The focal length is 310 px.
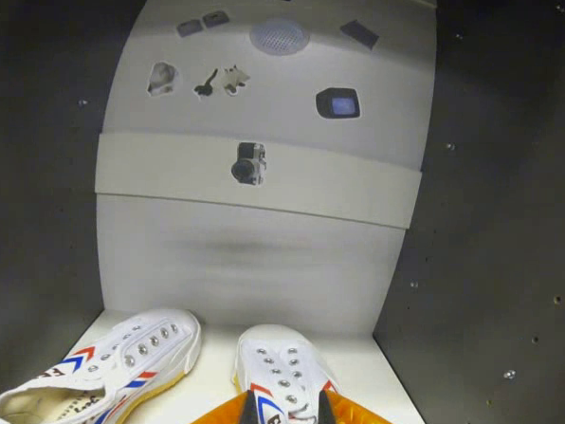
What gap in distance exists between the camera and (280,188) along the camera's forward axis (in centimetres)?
31.6

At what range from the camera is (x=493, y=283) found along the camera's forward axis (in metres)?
0.178

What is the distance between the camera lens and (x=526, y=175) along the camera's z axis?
16.1cm

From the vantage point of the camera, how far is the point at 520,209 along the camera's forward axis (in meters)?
0.164

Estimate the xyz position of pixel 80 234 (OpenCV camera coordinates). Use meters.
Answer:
(-0.208, 0.016, 0.272)

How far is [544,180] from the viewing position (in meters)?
0.144

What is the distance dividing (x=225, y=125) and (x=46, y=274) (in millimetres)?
233

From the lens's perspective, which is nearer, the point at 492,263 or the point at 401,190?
the point at 492,263

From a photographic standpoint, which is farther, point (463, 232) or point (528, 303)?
point (463, 232)

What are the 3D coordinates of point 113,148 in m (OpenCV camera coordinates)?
(-0.178, -0.086, 0.293)

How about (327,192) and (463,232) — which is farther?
(327,192)

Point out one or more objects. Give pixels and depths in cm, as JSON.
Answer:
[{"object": "shoe cabinet", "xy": [508, 228], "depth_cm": 17.5}, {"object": "white shelf", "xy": [381, 378], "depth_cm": 26.6}, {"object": "back panel", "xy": [244, 256], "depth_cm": 32.9}]

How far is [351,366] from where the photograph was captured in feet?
0.943

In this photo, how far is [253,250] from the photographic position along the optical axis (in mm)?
328

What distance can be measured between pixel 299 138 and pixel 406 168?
4.63 inches

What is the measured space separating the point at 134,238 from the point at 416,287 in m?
0.307

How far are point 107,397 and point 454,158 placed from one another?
35.2 centimetres

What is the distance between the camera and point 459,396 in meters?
0.170
